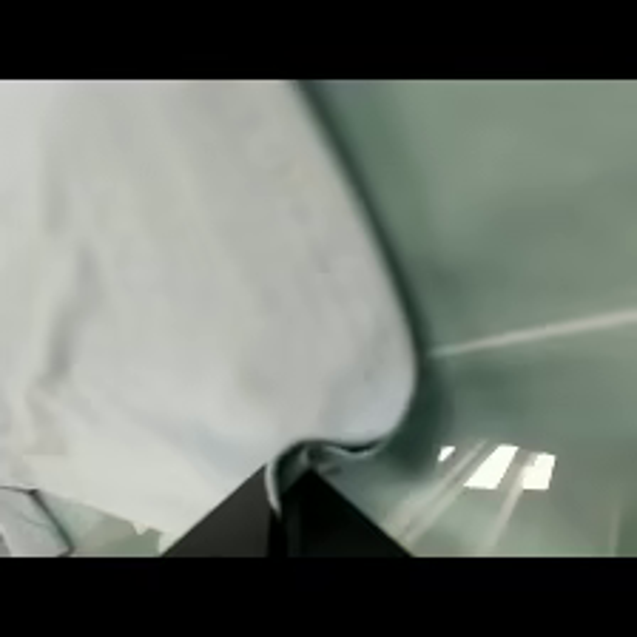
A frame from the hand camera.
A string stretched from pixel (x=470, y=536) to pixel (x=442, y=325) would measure 6.3 cm.
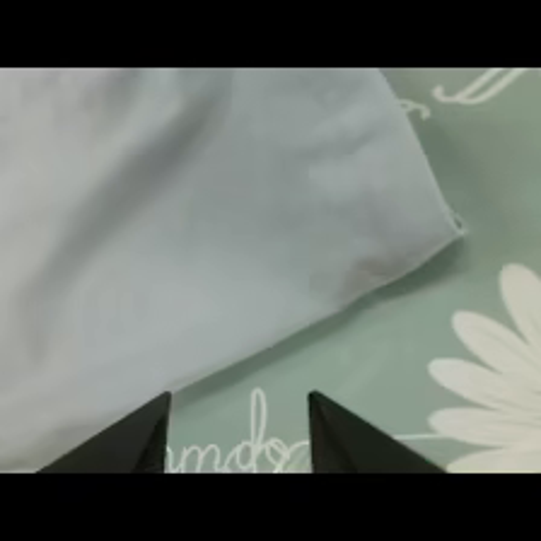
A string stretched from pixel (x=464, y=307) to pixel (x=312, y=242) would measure 6.1 cm.
